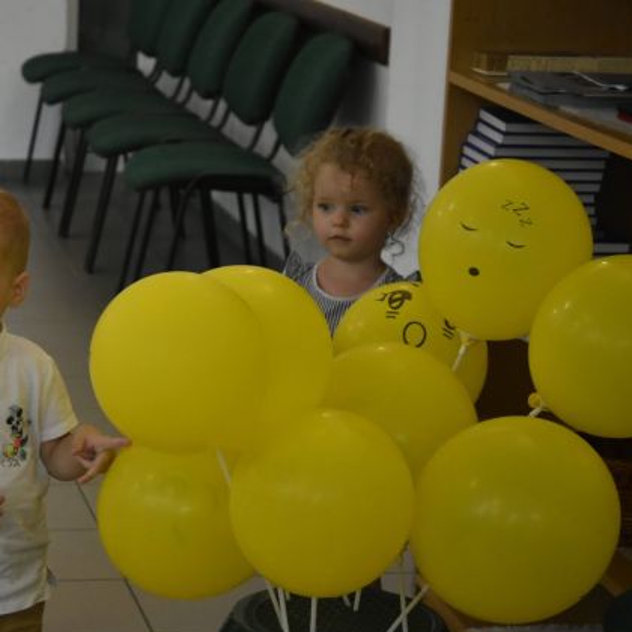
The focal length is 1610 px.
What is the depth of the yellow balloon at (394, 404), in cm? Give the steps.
Opposite edges: (342, 351), (449, 438)
Physical size ≈ 16.6 cm
Size in the image = √((449 − 342)² + (438 − 351)²) = 138 px
Depth = focal length × physical size / size in the image = 1610 × 16.6 / 138 = 193.7 cm
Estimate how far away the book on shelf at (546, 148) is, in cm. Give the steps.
Opposite edges: (465, 144), (606, 156)
Physical size ≈ 25.5 cm
Size in the image = √((606 − 465)² + (156 − 144)²) = 142 px
Depth = focal length × physical size / size in the image = 1610 × 25.5 / 142 = 289.1 cm
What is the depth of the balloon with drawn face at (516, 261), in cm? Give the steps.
Opposite edges: (504, 159), (504, 340)
Physical size ≈ 22.7 cm
Size in the image = 340 − 159 = 181 px
Depth = focal length × physical size / size in the image = 1610 × 22.7 / 181 = 201.9 cm
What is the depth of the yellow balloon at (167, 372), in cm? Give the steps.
Opposite edges: (177, 271), (177, 451)
Physical size ≈ 18.9 cm
Size in the image = 451 − 271 = 180 px
Depth = focal length × physical size / size in the image = 1610 × 18.9 / 180 = 169.0 cm
